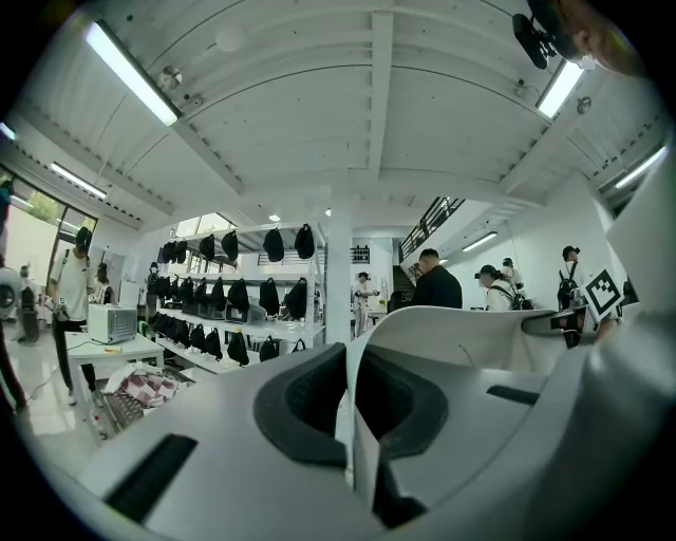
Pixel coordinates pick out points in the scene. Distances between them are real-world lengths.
Operator: How far off is point (360, 130) from point (266, 229)? Say it as you would aloud.
Robot: one hundred thirty-three centimetres
Operator: I'd like the distance from the camera to point (264, 140). Say it as you would aloud.
Robot: one hundred thirty-four centimetres
Operator: whats closer to the camera point (436, 209) or point (216, 236)
Robot: point (216, 236)
